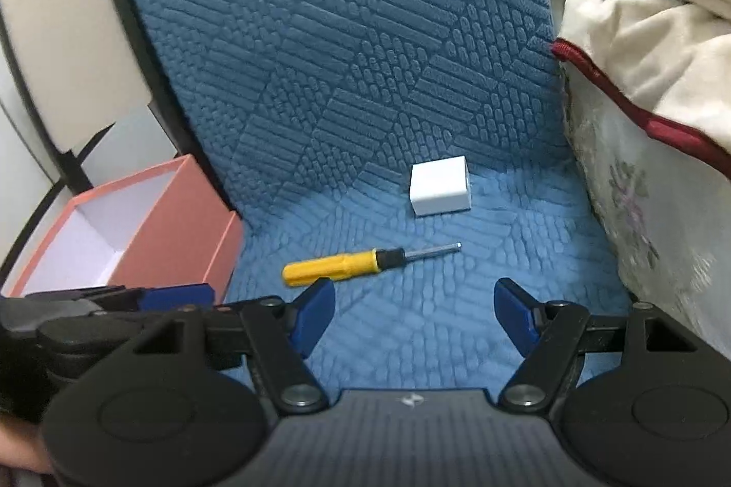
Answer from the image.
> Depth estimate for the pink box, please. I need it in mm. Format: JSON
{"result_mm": 277}
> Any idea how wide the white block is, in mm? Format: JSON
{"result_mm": 54}
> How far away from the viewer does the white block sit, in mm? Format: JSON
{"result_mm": 340}
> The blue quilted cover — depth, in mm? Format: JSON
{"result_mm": 298}
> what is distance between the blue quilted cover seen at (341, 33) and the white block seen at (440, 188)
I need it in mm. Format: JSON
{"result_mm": 162}
